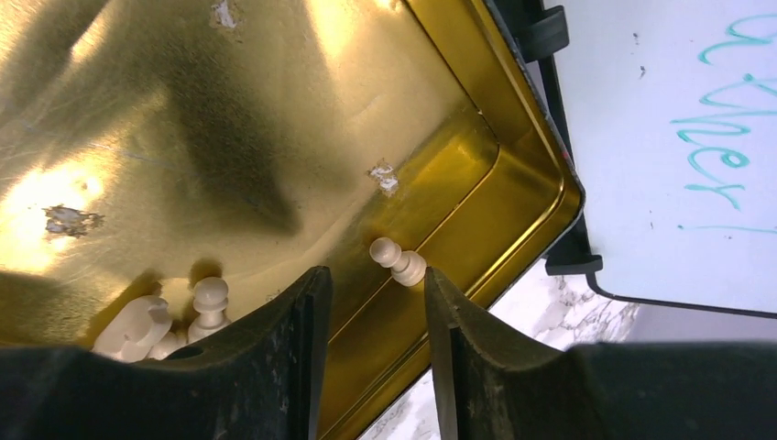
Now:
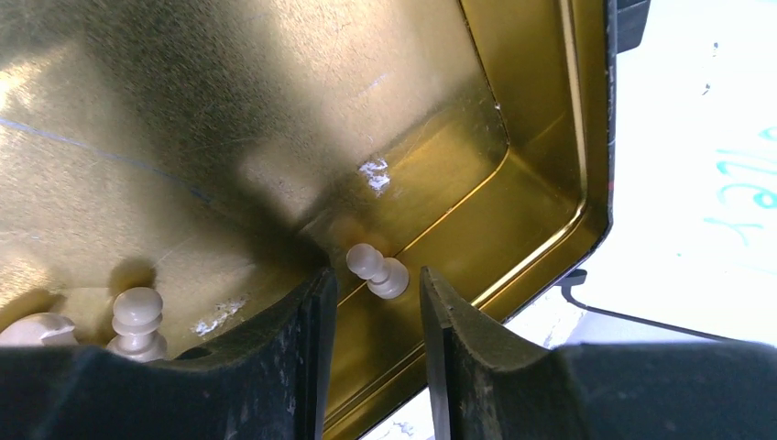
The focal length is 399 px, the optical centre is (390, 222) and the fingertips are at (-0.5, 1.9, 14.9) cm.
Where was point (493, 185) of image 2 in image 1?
[491, 180]
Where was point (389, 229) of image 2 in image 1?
[405, 225]
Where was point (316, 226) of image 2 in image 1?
[342, 224]
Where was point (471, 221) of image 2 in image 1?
[475, 213]
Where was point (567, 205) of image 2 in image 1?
[551, 185]
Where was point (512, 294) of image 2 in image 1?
[511, 268]
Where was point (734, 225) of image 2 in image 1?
[717, 188]
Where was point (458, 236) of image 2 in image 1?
[465, 225]
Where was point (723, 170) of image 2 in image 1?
[685, 137]
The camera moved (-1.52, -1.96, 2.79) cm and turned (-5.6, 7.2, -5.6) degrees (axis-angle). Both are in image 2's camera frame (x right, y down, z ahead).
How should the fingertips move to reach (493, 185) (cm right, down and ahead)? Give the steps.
In image 1: (491, 180)
Lens distortion: small
With the camera's turn undone = (491, 180) rotated by (5.6, -7.2, 5.6) degrees = (446, 149)
Shift in x = 446 - 493 = -47 px
Pixels from centre = 446 - 390 = 56 px
Depth = (focal length * move right - pixels from centre * move ahead) / shift = (399 * (-1.52) - 56 * 2.79) / (-47) = (-606.48 - 156.24) / (-47) = -762.72 / (-47) = 16.2 cm
Right of the camera = (x - centre x) * depth / focal length = (493 - 390) * 16.2 / 399 = 4.2 cm
Down from the camera = (y - centre y) * depth / focal length = (185 - 222) * 16.2 / 399 = -1.5 cm
From the fingertips = (right, down, depth) - fingertips = (4.2, -1.5, 16.2) - (-0.5, 1.9, 14.9) = (4.7, -3.4, 1.3) cm
If I closed now, would that point be between the fingertips? no
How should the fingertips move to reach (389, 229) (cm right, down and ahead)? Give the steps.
In image 1: (405, 225)
Lens distortion: small
With the camera's turn undone = (405, 225) rotated by (5.6, -7.2, 5.6) degrees = (356, 185)
Shift in y = 185 - 229 = -44 px
Pixels from centre = 185 - 222 = -37 px
Depth = (focal length * move down - pixels from centre * move ahead) / shift = (399 * (-1.96) - (-37) * 2.79) / (-44) = (-782.04 - (-103.23)) / (-44) = -678.81 / (-44) = 15.4 cm
Right of the camera = (x - centre x) * depth / focal length = (389 - 390) * 15.4 / 399 = 0.0 cm
Down from the camera = (y - centre y) * depth / focal length = (229 - 222) * 15.4 / 399 = 0.3 cm
From the fingertips = (right, down, depth) - fingertips = (0.0, 0.3, 15.4) - (-0.5, 1.9, 14.9) = (0.5, -1.6, 0.5) cm
If I closed now, would that point be between the fingertips? no
